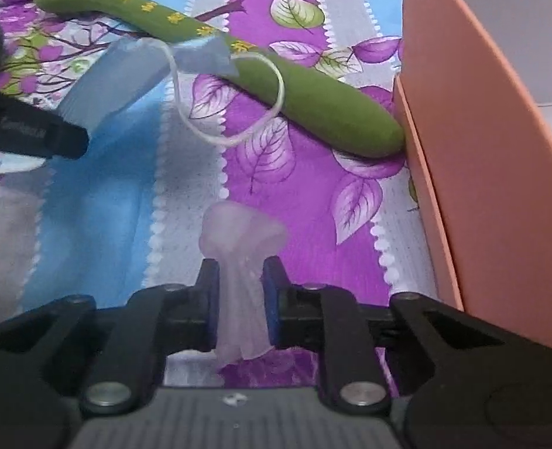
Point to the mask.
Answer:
(112,83)

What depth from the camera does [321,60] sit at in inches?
11.41

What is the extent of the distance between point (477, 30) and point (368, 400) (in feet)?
0.35

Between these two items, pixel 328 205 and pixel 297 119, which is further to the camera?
pixel 297 119

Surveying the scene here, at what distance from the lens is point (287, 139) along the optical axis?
10.20 inches

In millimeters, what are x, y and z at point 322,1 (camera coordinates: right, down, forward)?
(43, -188, 335)

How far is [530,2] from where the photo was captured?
18.8 cm

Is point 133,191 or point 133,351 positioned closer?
point 133,351

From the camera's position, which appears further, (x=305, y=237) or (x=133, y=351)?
(x=305, y=237)

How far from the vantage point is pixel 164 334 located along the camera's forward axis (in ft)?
0.30

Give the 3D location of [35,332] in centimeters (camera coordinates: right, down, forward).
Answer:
(-5.0, 2.4, 8.1)

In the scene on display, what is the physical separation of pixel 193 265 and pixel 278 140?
9.3 cm

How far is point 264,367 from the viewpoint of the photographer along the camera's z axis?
0.17 metres

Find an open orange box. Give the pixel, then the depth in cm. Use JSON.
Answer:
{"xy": [493, 129], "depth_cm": 11.5}

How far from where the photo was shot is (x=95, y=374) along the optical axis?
0.222 ft

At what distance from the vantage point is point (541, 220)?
0.299ft

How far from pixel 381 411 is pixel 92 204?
0.22m

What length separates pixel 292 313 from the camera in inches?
4.30

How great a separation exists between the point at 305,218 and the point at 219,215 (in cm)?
6.8
